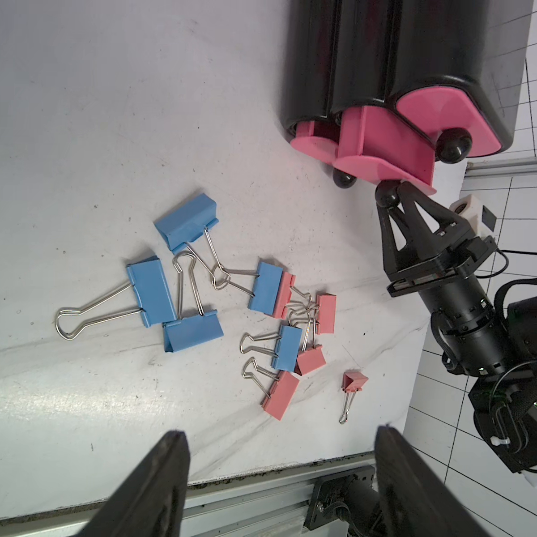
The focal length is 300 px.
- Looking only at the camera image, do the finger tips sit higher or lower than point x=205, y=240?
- Lower
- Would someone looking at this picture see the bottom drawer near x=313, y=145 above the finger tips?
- Yes
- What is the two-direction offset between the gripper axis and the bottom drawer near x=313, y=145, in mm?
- Right: 46 mm, up: 53 mm
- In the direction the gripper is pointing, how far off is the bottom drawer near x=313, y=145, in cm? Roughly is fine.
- 28 cm
